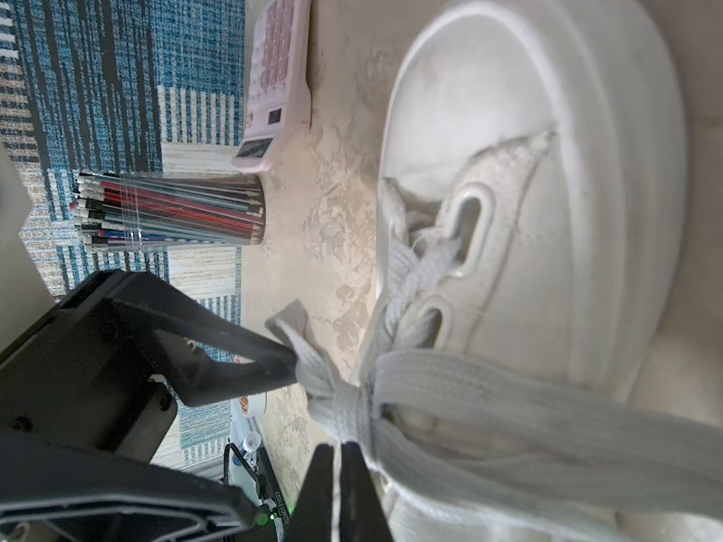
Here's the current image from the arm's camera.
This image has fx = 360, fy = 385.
Where should a robot be, left or right of the white sneaker at (532, 193), to pull it away from the side edge of the picture it's nearest?
Answer: left
Panning a tight window horizontally from the white sneaker at (532, 193) toward the pink calculator at (277, 114): is that a pan to the right or left?
Answer: left
